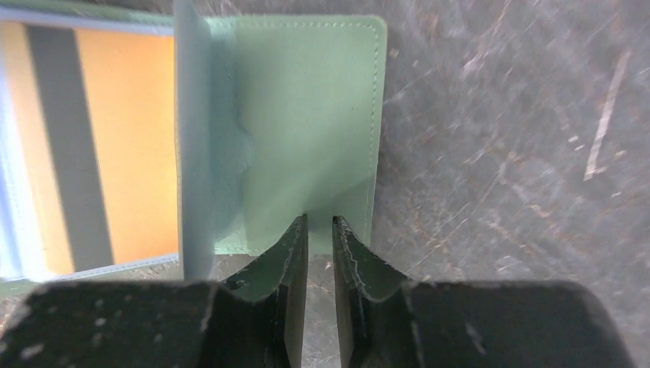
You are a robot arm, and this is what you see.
> What's the camera depth reading for the green cover at 306,115, in metres?
0.151 m.
> Please tell me the depth of the light blue pocket page at 192,138 as seen from the camera. I need it in metres.
0.130 m.
> If I'm looking through this camera, how far away is pixel 479,32, in metres?
0.158 m.
> How much extra depth does pixel 645,215 have over pixel 388,68, in metres?
0.050 m.
> Distance of pixel 479,32 relative to the green cover at 306,115, in metres?
0.092 m.
> What is the distance between pixel 44,56 and the light blue pocket page at 192,138, measured point to point, in metres?
0.051 m.
> Distance, pixel 594,21 to pixel 388,68, in metres?
0.111 m.
